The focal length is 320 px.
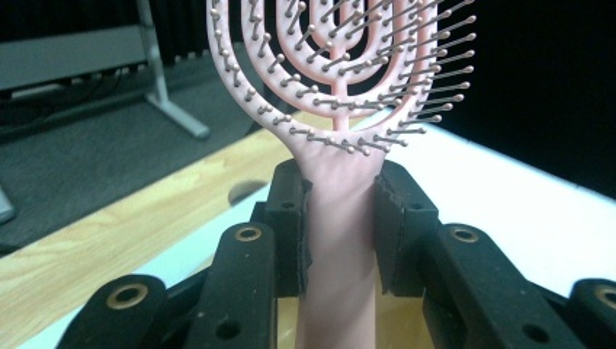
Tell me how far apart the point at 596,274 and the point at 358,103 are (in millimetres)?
307

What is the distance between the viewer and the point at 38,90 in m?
1.60

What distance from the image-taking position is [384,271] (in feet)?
0.28

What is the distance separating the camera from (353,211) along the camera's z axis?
9.3 cm

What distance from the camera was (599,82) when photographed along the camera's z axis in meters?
0.40

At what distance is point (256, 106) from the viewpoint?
8.6 centimetres

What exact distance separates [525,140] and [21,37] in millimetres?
1580

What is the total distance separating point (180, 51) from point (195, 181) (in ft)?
6.43

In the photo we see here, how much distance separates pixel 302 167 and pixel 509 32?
0.49 m

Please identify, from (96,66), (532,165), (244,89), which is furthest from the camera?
(96,66)

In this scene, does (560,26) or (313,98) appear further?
(560,26)

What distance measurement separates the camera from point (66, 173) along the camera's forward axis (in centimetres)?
118.2

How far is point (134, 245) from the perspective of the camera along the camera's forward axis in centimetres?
26.6

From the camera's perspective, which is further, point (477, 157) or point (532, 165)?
point (532, 165)

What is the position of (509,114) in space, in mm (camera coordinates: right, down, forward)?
(308, -93, 481)

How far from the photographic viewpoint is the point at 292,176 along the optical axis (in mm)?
92

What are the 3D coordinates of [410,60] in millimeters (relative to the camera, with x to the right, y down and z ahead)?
(29, -33, 90)

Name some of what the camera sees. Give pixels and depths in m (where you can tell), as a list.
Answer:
- mat (523, 189): 0.344 m
- cup (407, 320)
- wooden strip (109, 233): 0.272 m
- brush handle (339, 240): 0.094 m
